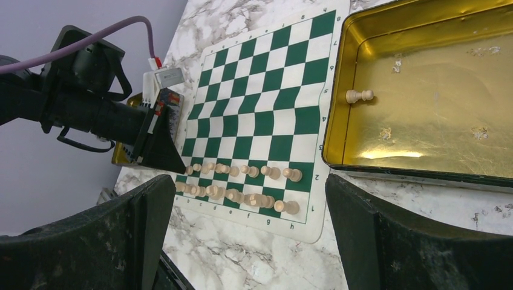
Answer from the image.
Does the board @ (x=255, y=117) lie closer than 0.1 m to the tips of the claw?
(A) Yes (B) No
(B) No
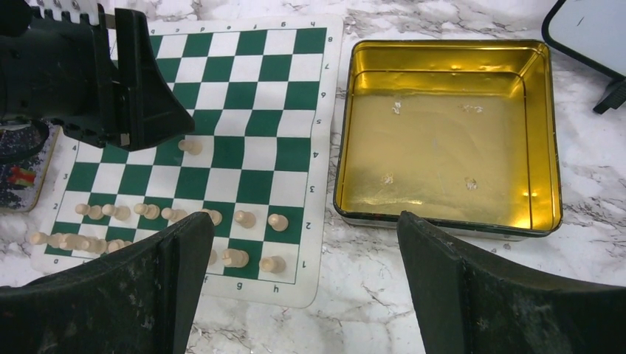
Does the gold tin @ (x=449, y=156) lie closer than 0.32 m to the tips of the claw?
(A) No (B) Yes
(B) Yes
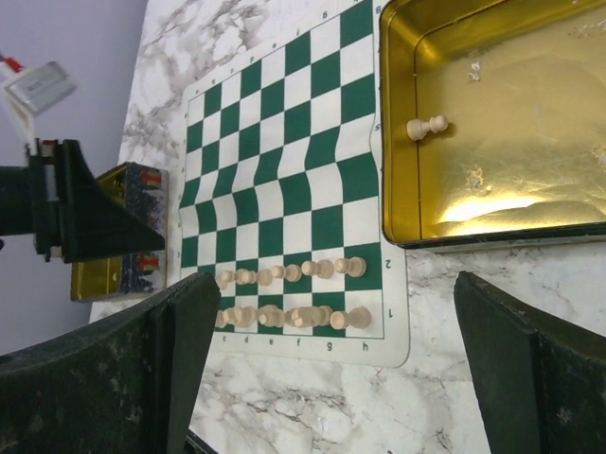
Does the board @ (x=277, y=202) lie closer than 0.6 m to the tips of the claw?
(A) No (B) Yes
(B) Yes
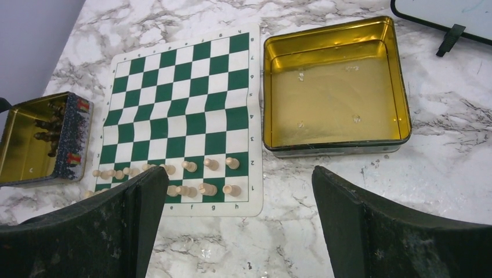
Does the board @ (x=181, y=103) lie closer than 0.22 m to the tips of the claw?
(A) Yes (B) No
(B) No
